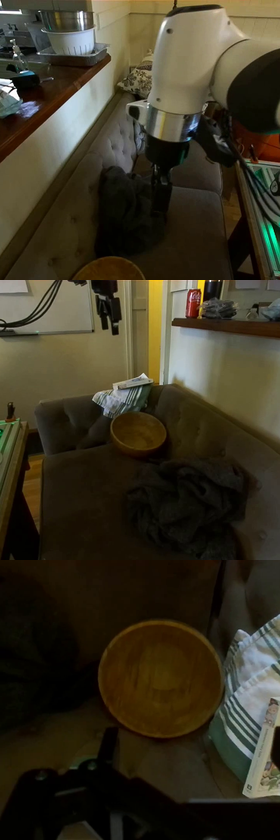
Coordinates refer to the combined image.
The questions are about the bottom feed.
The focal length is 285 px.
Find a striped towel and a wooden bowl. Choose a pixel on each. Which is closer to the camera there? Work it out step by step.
Striped towel: at (278, 672), depth ≈ 49.8 cm
Wooden bowl: at (162, 677), depth ≈ 74.3 cm
Compare the depths: 49.8 < 74.3
Closer to the camera: striped towel
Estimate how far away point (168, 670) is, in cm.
73.4
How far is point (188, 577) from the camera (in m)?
0.662
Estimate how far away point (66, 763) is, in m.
0.636
